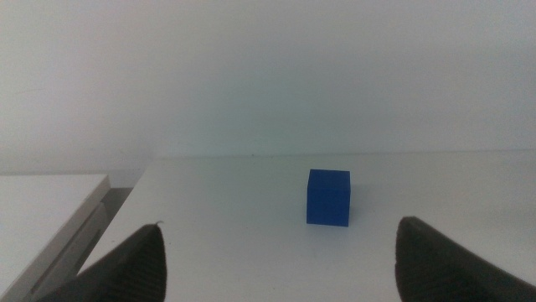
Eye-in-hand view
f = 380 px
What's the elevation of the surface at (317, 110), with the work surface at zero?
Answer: Its height is 7.9 cm.
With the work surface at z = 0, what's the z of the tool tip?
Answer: The drop is 20.0 cm.
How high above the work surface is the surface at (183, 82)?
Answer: It's 13.0 cm up.
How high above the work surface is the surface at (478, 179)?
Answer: It's 0.0 cm up.
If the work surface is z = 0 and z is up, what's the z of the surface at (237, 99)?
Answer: Its height is 10.1 cm.
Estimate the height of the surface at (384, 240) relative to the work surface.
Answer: It's 0.0 cm up.
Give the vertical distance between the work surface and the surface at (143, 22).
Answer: It's 22.2 cm up.
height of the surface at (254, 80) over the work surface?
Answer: Its height is 13.0 cm.
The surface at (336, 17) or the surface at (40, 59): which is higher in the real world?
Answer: It's the surface at (336, 17).
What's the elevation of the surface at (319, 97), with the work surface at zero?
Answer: It's 10.0 cm up.
